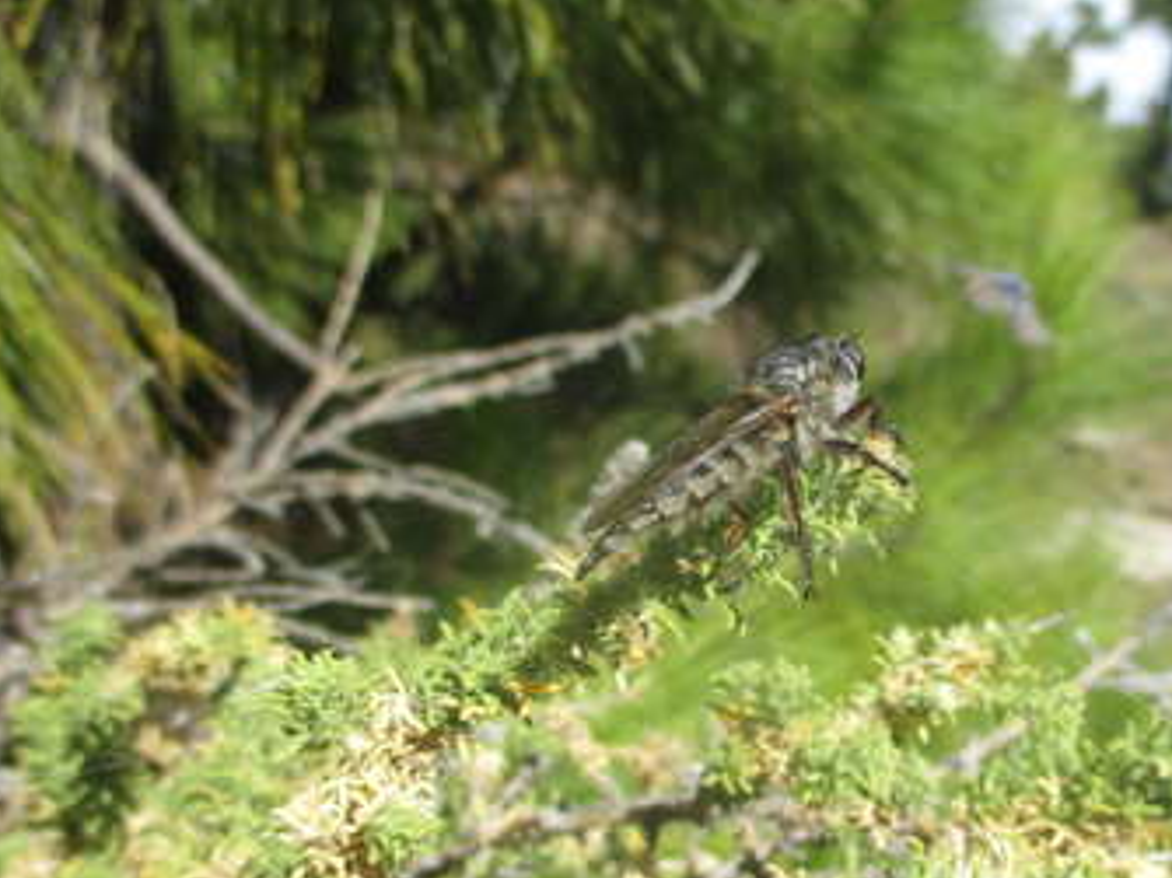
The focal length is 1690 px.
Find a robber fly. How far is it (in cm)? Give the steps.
Pixel: (750, 449)
Endpoints: (575, 575), (865, 369)
Span in pixels = √((865 - 575)² + (575 - 369)²) = 356 px
True span ≈ 2.6 cm
Distance = focal length × true span / span in pixels = 1690 × 2.6 / 356 = 12.3 cm
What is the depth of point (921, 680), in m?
0.138
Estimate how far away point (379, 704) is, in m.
0.113
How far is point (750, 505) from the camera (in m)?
0.122
